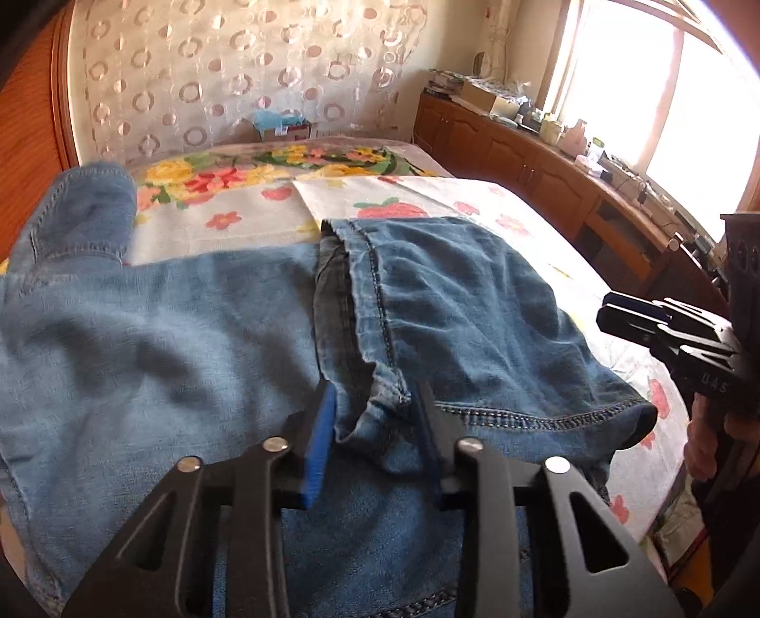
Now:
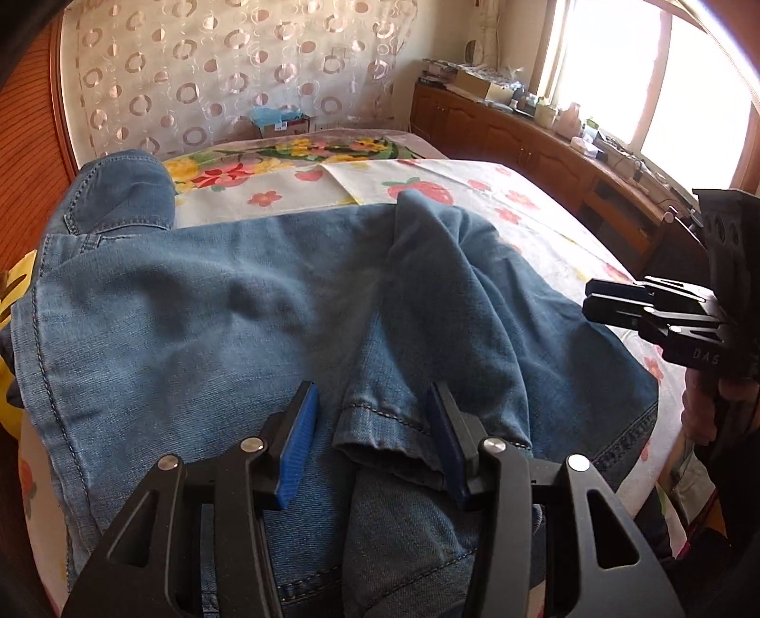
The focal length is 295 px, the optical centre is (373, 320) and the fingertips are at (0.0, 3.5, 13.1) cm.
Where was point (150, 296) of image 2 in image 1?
[69, 349]
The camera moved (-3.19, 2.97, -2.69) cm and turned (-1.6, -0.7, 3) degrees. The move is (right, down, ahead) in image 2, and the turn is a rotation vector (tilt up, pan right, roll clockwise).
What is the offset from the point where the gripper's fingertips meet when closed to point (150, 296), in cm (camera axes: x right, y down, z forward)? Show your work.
Match in image 1: (69, 349)
Lens distortion: too large to triangulate
Depth by eye ≈ 11.3 cm
Right of the camera ≈ -10.8 cm
Down from the camera ≈ -1.2 cm
From the fingertips = (right, down, depth) − fingertips = (-10.8, -1.2, 11.3) − (0.0, 3.5, 13.1) = (-10.8, -4.7, -1.8) cm
Would the fingertips close on that exact spot? no
